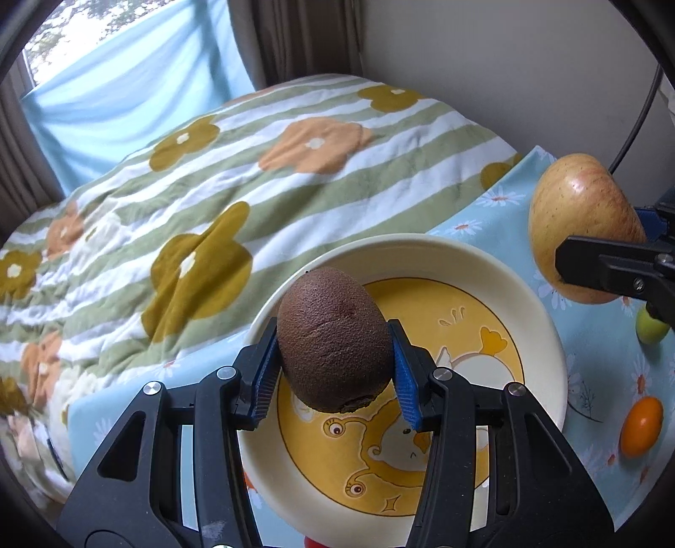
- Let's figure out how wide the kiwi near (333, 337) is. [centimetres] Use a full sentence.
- A grasp on the kiwi near (333, 337) requires a jaw opening of about 4.3 cm.
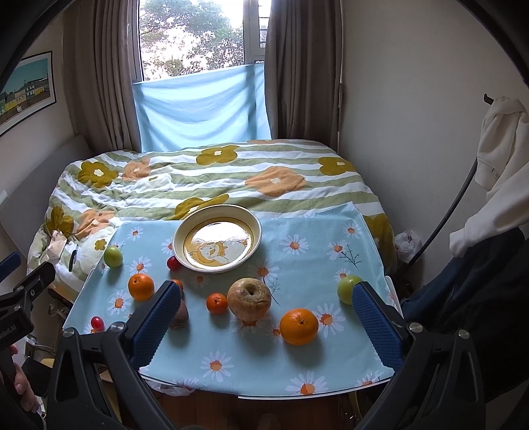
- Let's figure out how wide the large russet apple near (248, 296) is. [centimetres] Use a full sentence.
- A grasp on the large russet apple near (248, 296) requires a jaw opening of about 6.9 cm.
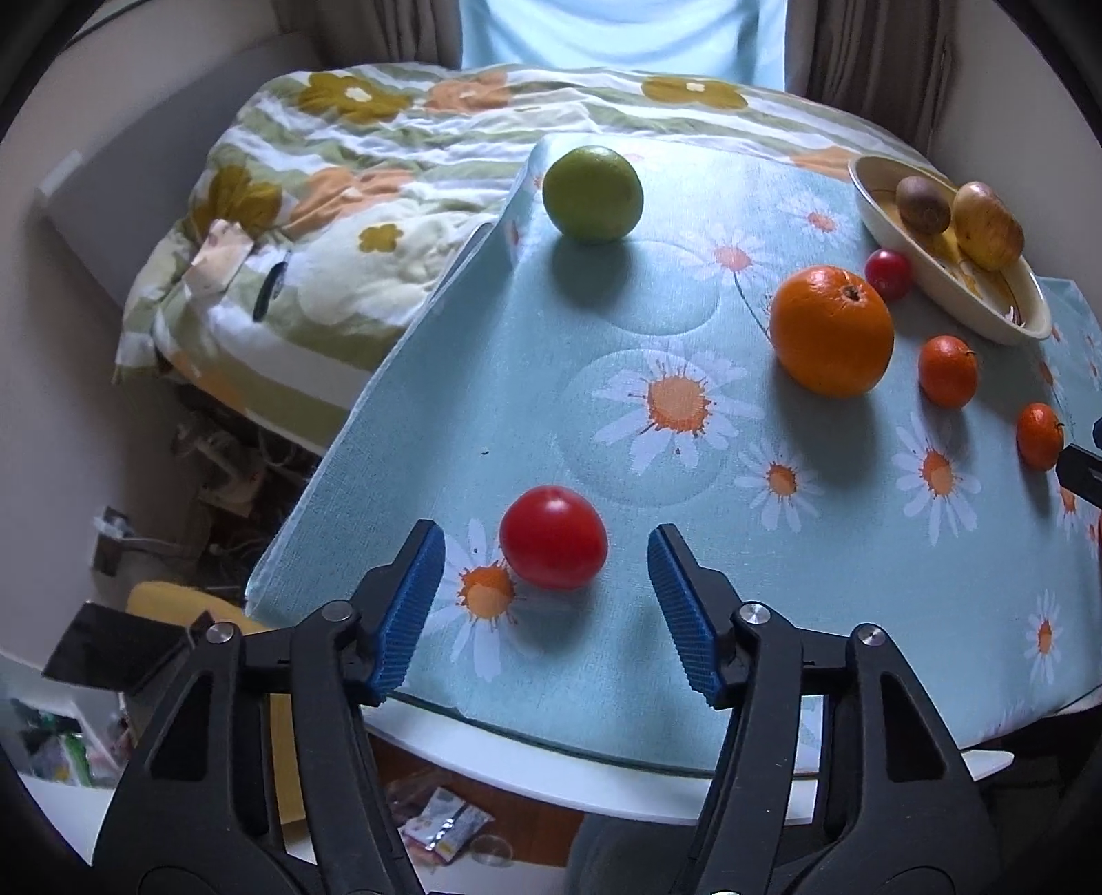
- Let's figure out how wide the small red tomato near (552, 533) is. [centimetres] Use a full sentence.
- A grasp on the small red tomato near (552, 533) requires a jaw opening of about 3.3 cm.
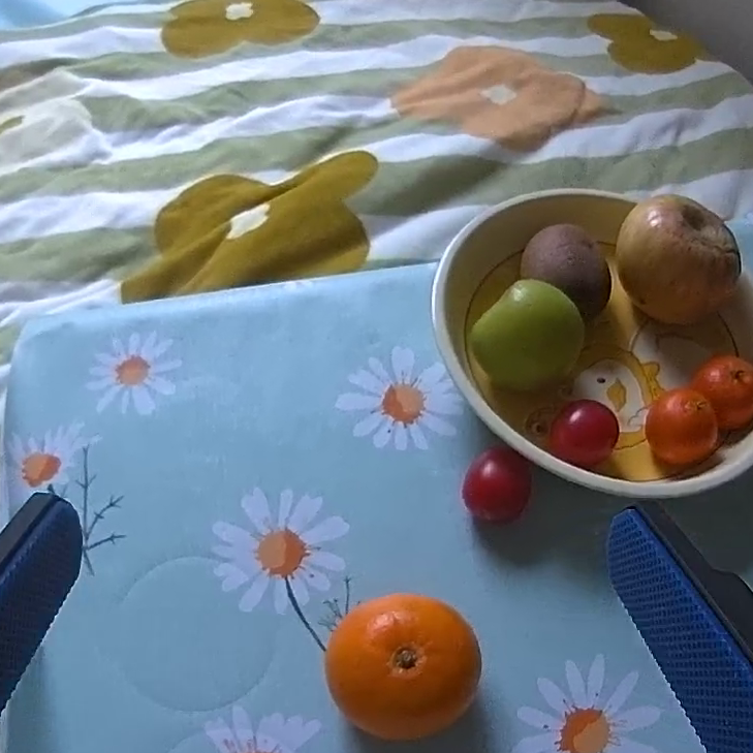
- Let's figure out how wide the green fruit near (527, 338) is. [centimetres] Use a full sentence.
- A grasp on the green fruit near (527, 338) requires a jaw opening of about 5.4 cm.
